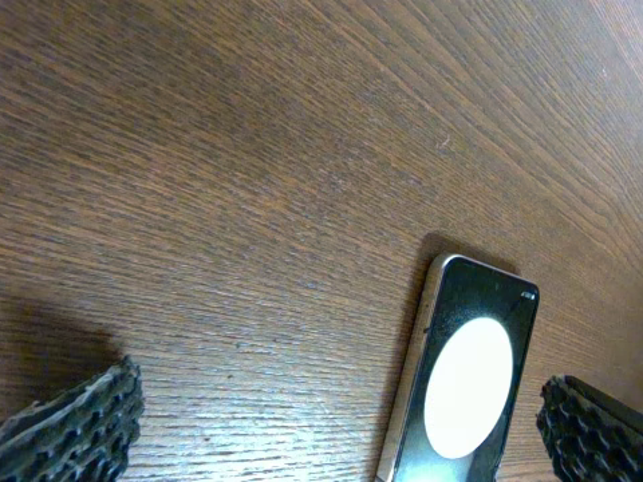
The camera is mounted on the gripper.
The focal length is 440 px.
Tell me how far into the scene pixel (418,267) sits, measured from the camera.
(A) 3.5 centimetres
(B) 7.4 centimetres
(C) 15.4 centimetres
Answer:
C
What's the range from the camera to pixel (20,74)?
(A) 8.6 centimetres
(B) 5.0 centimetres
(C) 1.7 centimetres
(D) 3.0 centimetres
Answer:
A
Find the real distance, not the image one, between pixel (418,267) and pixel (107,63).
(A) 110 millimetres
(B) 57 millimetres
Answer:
A
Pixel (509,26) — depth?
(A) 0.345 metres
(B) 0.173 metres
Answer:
B
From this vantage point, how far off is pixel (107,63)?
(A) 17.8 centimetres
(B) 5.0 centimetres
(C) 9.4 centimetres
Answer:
C
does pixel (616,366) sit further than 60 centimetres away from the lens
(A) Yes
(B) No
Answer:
B
